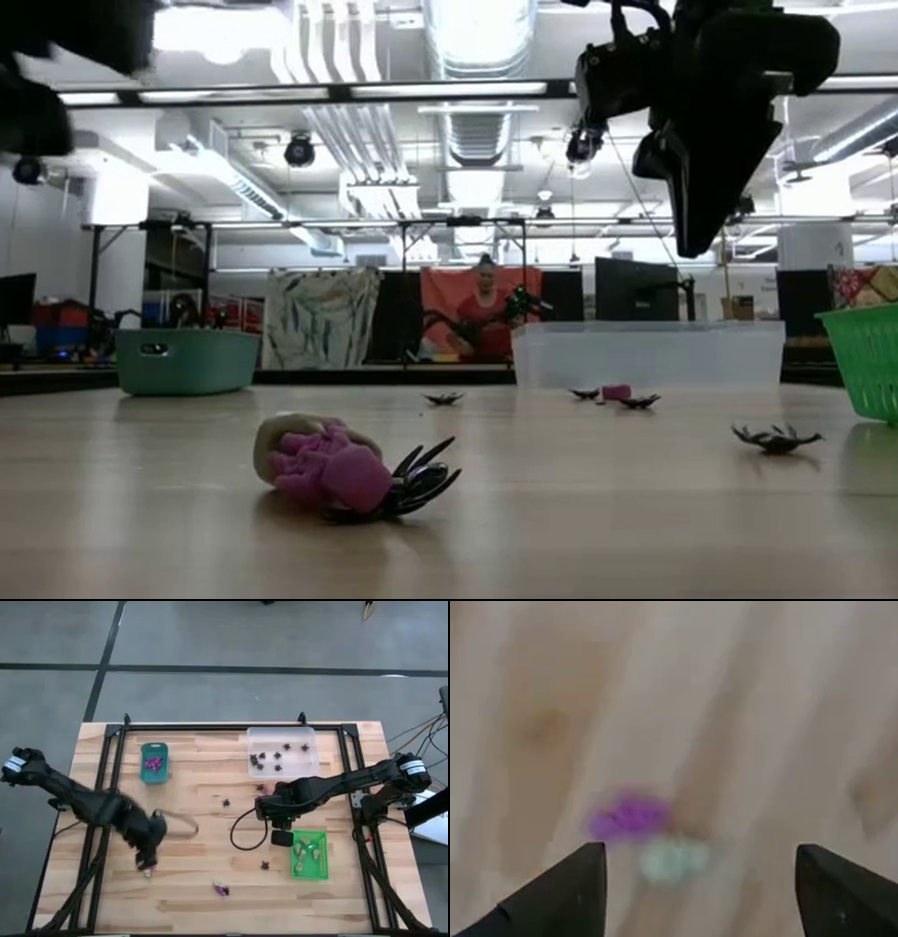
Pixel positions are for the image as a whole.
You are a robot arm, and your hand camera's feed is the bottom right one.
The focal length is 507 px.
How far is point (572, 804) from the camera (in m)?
0.220
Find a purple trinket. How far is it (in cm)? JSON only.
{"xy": [626, 817], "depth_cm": 22.5}
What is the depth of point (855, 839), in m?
0.269
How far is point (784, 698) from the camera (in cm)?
23.4
